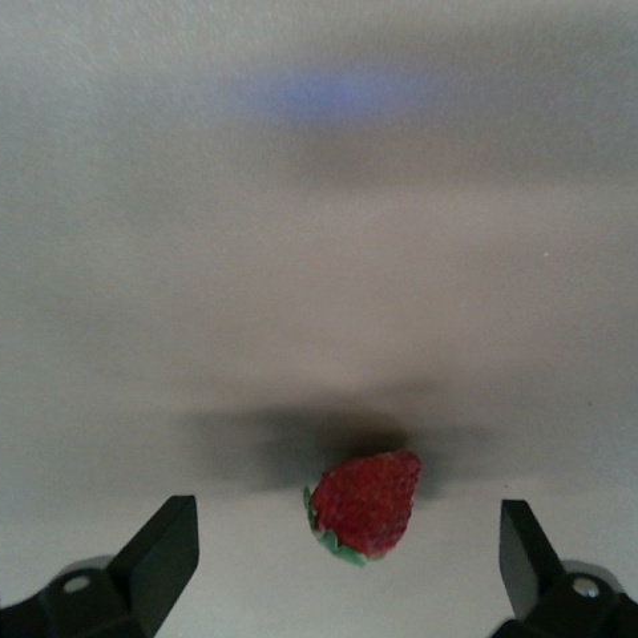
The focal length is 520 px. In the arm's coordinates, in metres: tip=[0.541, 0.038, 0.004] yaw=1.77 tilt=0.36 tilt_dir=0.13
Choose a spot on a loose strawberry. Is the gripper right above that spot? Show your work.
Loose strawberry: pixel (364, 503)
Where the gripper would land: (353, 508)
Error right in the picture ≈ 0.005 m
Error up in the picture ≈ 0.013 m
Picture right, in the arm's axes = (cos(yaw), sin(yaw)) = (cos(1.77), sin(1.77)) = (-0.198, 0.980)
Picture up, in the arm's axes = (-sin(yaw), cos(yaw)) = (-0.980, -0.198)
Move = error right × picture right + error up × picture up = 0.005 × (-0.198, 0.980) + 0.013 × (-0.980, -0.198) = (-0.014, 0.002) m
New position = tip + move = (0.541, 0.038) + (-0.014, 0.002) = (0.527, 0.040) m
Distance to move = √((-0.014)² + 0.002²) = 0.014 m
Lined up (within 0.02 m)? 0.014 < 0.02, so yes
